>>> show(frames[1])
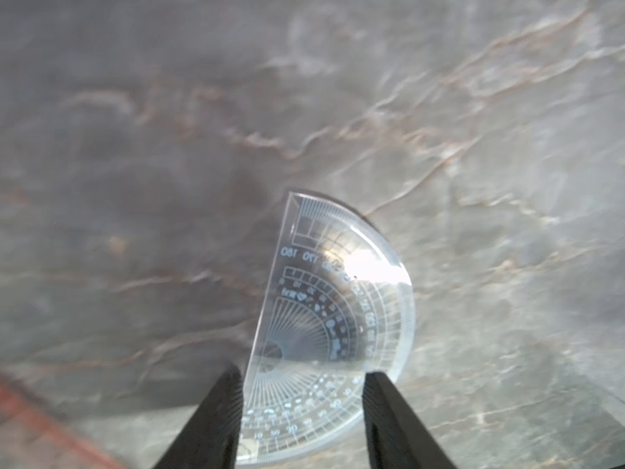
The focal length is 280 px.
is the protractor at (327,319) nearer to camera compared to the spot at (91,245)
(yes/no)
No

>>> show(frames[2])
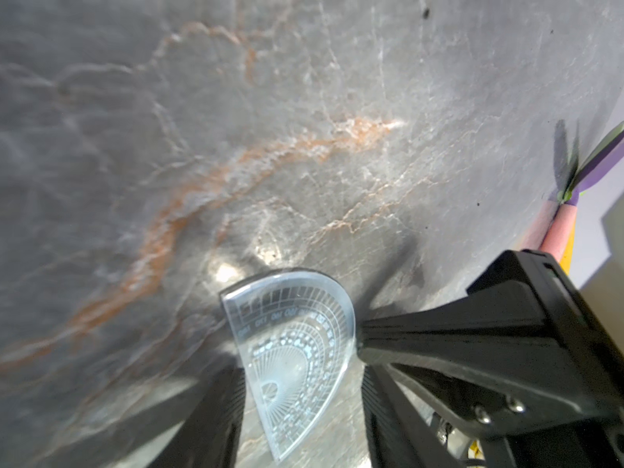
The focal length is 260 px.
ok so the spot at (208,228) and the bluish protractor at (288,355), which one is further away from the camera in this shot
bluish protractor at (288,355)

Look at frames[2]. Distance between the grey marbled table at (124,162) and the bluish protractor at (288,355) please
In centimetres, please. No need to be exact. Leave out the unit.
9

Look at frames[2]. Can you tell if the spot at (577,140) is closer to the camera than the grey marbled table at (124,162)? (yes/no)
No

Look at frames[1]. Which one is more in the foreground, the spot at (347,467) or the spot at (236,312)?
spot at (236,312)

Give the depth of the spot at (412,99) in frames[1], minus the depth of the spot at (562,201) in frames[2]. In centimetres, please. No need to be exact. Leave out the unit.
-31

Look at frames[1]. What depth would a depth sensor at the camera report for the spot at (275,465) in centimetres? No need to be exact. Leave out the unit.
12

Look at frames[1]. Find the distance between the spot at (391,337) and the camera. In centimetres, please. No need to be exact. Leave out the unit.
11

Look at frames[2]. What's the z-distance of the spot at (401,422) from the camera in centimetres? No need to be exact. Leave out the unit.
7

